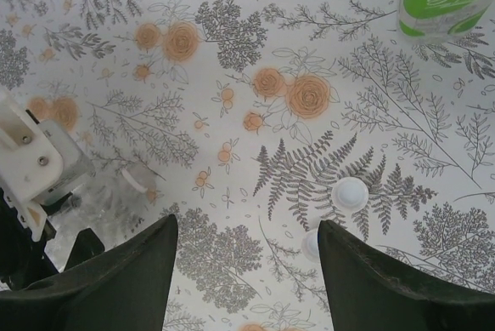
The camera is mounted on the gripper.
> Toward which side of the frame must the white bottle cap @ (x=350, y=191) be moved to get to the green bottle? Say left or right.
right
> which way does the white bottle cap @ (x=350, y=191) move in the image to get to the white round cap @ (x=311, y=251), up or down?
down
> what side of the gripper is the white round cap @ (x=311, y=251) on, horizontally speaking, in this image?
right
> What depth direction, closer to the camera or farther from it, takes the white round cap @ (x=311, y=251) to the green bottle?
closer
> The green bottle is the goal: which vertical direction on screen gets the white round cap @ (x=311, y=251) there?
up
